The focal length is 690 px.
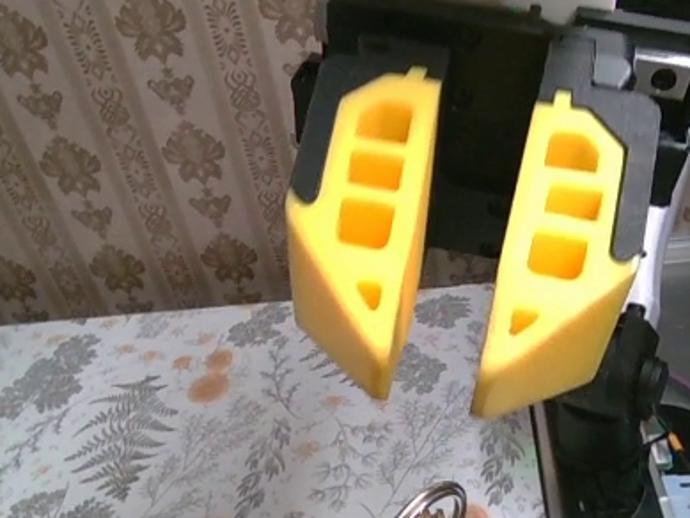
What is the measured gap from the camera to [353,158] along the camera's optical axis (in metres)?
0.140

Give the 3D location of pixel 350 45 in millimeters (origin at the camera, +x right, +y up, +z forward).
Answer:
(2, 49, 164)

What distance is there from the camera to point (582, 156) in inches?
5.47

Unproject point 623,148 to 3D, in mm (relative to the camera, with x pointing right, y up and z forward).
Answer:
(56, 22, 136)

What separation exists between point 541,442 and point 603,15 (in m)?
0.452

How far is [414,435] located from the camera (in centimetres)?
58.7

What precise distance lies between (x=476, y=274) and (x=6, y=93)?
53.1cm

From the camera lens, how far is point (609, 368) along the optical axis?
427mm

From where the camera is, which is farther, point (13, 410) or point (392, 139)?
point (13, 410)

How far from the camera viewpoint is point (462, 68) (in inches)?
6.39

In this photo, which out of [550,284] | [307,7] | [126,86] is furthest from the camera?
[126,86]

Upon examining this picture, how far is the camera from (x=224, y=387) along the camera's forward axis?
0.687 metres

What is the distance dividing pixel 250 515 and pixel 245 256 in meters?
0.363

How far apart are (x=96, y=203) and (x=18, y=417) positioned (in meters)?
0.253

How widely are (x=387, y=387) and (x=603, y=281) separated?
1.74 inches

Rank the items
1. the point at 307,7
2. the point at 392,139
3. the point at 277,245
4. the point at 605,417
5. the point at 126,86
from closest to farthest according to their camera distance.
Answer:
the point at 392,139 → the point at 605,417 → the point at 307,7 → the point at 126,86 → the point at 277,245

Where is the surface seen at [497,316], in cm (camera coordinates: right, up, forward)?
(2.7, -1.0, 12.1)

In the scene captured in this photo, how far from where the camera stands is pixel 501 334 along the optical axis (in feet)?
0.392

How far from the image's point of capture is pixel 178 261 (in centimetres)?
86.1

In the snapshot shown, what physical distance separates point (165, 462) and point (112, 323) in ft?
0.820

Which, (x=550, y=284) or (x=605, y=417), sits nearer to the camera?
(x=550, y=284)

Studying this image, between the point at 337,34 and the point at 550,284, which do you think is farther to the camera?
the point at 337,34

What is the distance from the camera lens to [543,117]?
140 mm
